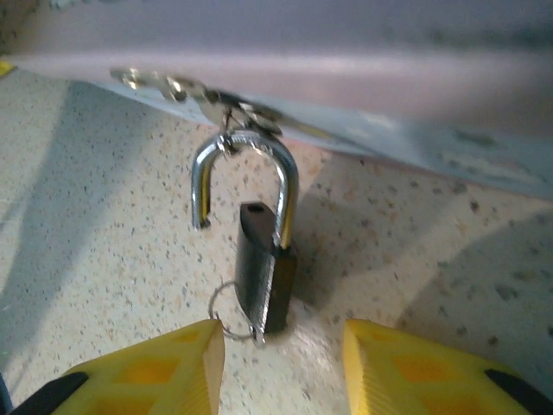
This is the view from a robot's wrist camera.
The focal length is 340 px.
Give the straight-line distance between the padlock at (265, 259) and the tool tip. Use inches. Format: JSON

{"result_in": 0.9}

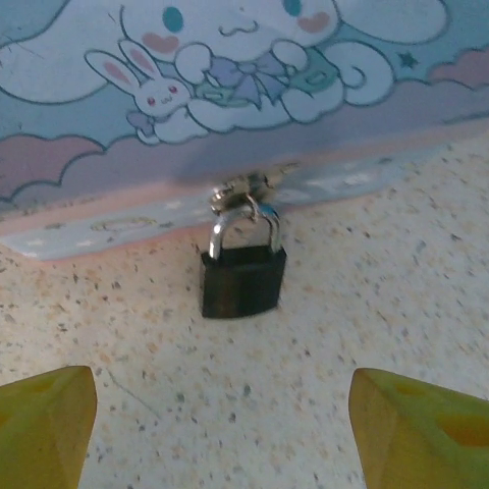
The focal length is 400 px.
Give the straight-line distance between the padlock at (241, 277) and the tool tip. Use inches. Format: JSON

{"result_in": 2.3}

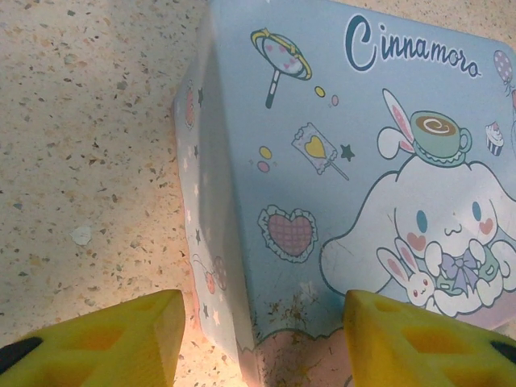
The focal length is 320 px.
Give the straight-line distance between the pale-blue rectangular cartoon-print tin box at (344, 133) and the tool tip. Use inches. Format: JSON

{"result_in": 2.5}

